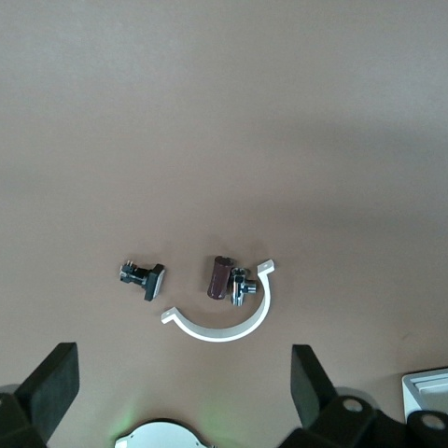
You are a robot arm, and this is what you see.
Operator check: the small black clip at <144, 278> left or right of TCP?

Left

Distance the end effector must still advance to draw level with the small black clip at <144, 278>?

38.3 cm

What is the remaining forward travel for the fingers to reach the white curved clip at <220, 335>?

41.2 cm

Is the white curved clip at <220, 335> left or right of the gripper, and by how much?

Right by 3.1 cm

